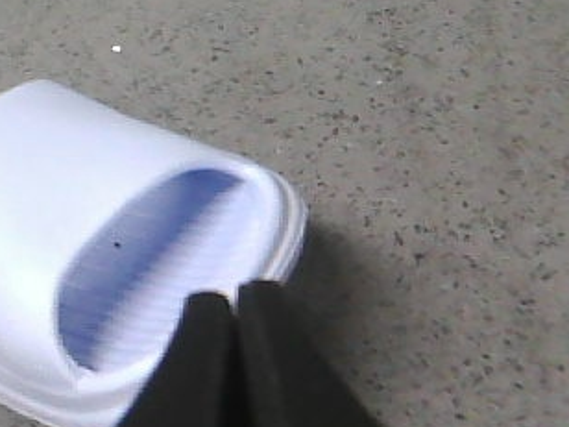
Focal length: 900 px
* **the point at (455, 383) range from camera (meters):** 0.282
* **the point at (4, 69)/the point at (475, 287) closer to camera:** point at (475, 287)
* **depth of the point at (15, 226) (meters):** 0.242
* **3D dist the point at (348, 220) to the point at (133, 159) (meters):** 0.102
* **farther item, the point at (348, 220) vs the point at (133, 159):** point at (348, 220)
